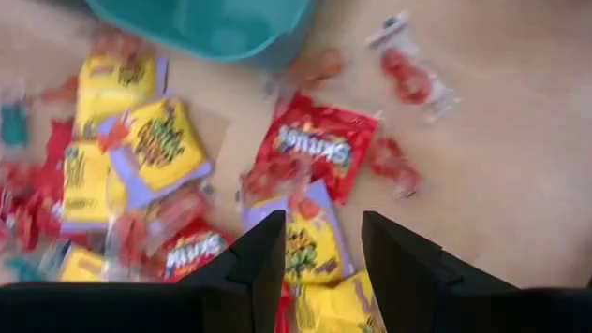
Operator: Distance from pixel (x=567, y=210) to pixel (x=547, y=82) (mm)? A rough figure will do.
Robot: 87mm
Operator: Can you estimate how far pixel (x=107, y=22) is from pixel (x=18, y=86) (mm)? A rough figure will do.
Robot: 125mm
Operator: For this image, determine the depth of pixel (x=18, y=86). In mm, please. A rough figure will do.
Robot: 312mm
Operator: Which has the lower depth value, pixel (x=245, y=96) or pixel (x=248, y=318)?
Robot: Pixel (x=248, y=318)
